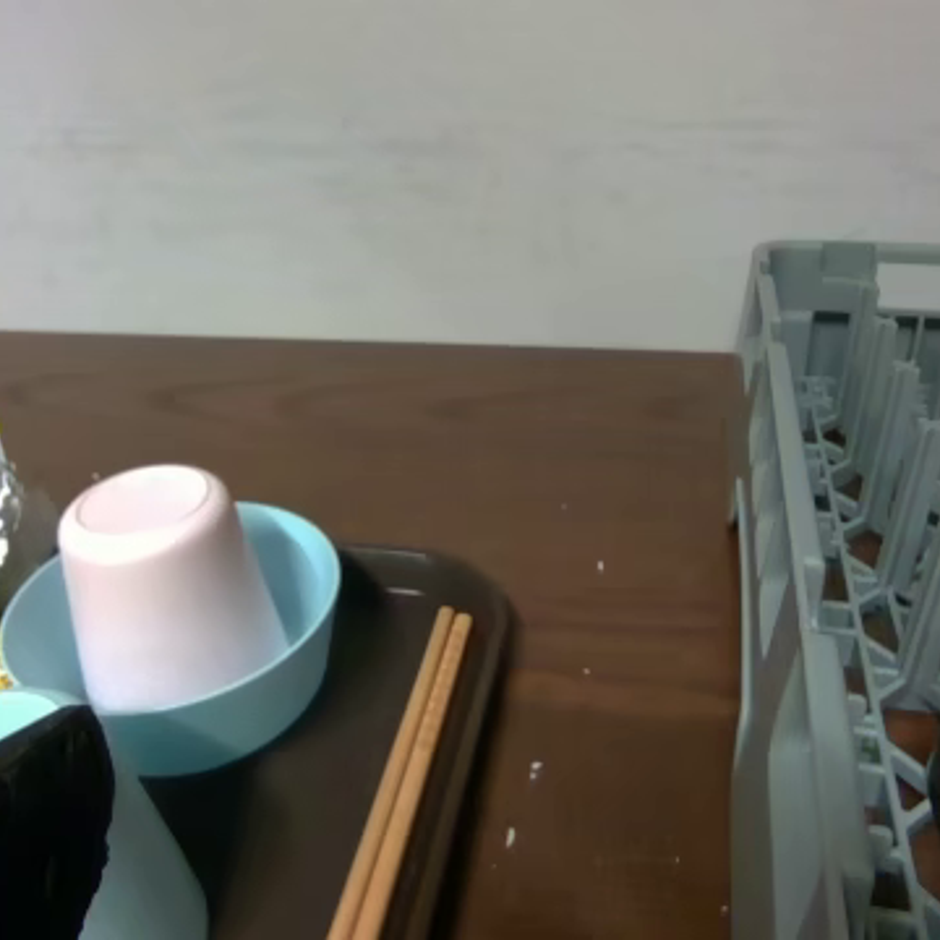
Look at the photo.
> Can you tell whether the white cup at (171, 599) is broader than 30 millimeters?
Yep
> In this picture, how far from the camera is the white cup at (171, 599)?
About 27.5 centimeters
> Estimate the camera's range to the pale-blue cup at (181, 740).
About 28.1 centimeters
